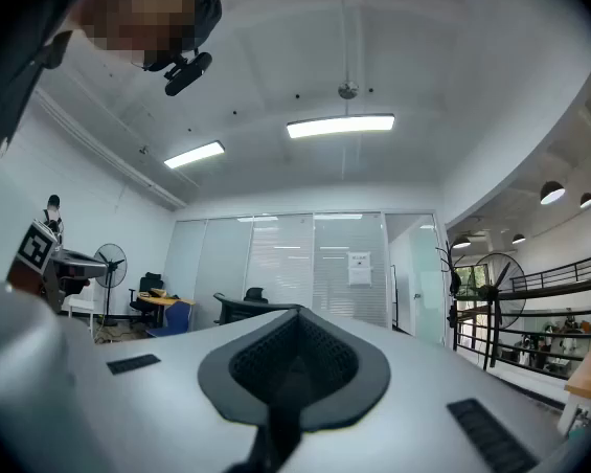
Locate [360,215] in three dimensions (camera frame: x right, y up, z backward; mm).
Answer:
(940, 312, -2173)

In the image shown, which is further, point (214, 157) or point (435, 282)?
point (214, 157)

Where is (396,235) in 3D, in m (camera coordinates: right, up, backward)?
(1.462, 0.006, -2.034)

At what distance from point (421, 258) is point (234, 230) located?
290.7 centimetres

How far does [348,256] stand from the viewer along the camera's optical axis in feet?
6.71

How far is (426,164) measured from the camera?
211.3cm

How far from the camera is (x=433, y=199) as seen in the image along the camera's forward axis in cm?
197.5

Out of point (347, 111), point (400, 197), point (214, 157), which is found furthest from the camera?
point (214, 157)

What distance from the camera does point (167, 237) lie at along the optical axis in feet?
9.58

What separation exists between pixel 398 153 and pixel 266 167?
7.606ft

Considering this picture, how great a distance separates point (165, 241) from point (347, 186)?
374.7 cm

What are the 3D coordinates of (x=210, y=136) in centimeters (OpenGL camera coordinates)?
(-145.8, 170.2, -225.7)

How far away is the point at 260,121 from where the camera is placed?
2.04m

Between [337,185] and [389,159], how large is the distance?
1043 millimetres

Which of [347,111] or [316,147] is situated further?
[316,147]

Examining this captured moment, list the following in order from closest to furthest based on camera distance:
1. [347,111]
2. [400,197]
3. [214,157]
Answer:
[347,111] < [400,197] < [214,157]

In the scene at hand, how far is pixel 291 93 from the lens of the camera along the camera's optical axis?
1.64m

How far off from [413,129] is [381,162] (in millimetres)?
760

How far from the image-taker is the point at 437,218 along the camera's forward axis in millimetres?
1884

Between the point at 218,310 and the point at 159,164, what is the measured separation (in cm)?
320.4

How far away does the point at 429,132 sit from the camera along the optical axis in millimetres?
1622

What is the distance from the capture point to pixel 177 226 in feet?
9.57
